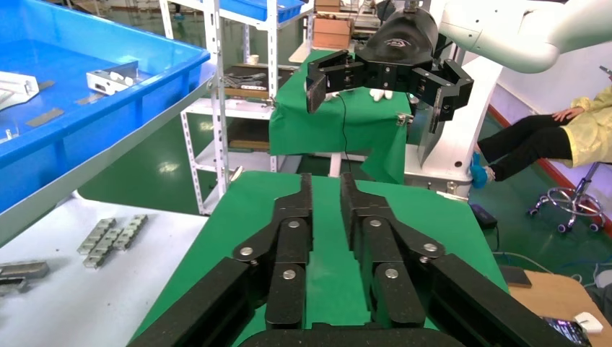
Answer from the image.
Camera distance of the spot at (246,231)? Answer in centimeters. Maybe 55.6 cm.
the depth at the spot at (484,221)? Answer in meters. The depth is 1.955 m.
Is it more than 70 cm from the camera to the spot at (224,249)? No.
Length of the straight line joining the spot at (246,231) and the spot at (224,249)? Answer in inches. Around 2.2 in.
